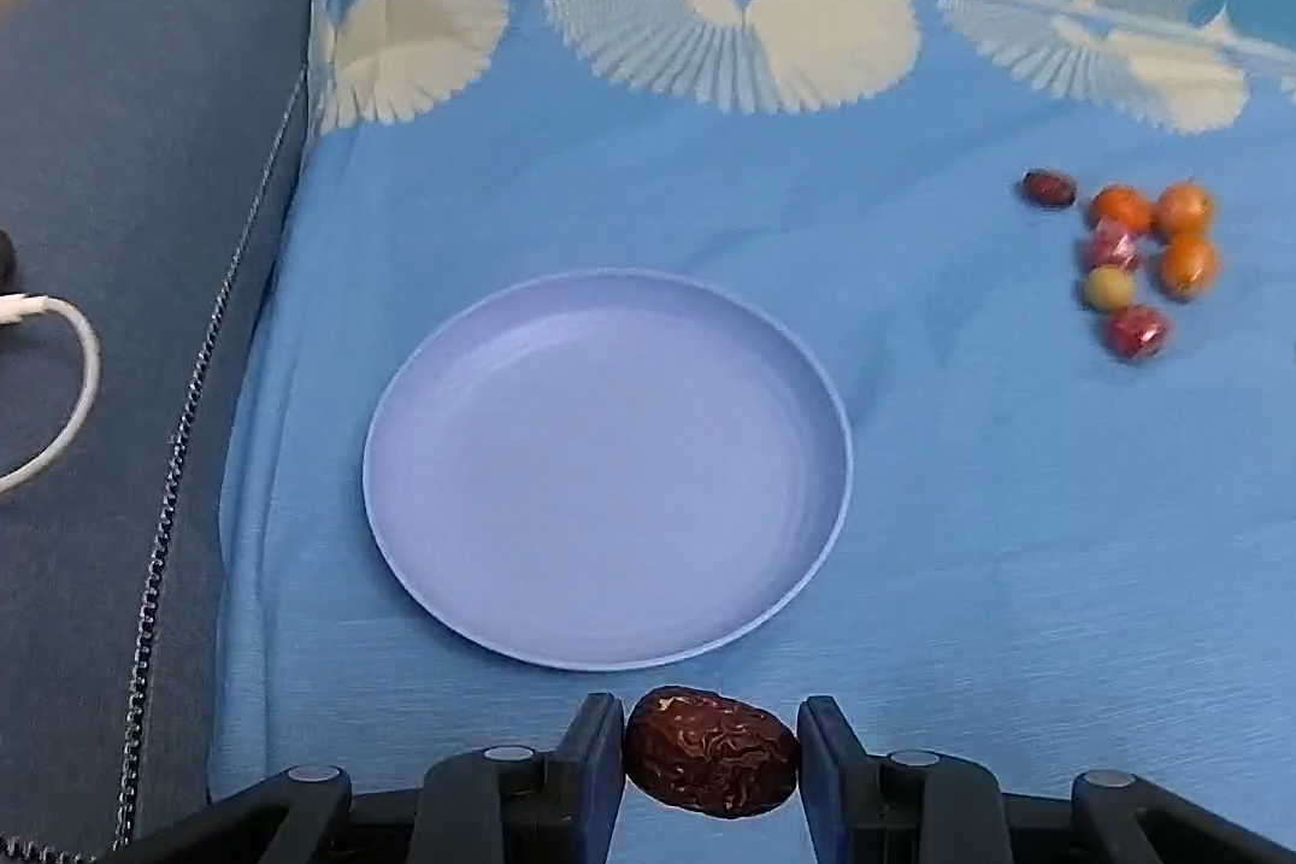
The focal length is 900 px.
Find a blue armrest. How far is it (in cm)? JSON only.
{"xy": [21, 201], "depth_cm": 25.6}
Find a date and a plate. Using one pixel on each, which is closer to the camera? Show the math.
Date: pixel (710, 764), depth: about 13.5 cm
Plate: pixel (607, 466), depth: about 37.7 cm
Compare the depths: 13.5 < 37.7
Closer to the camera: date
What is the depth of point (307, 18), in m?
0.49
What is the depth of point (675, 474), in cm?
37.8
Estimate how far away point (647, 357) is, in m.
0.41
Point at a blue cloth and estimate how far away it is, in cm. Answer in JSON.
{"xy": [1044, 515], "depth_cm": 38.4}
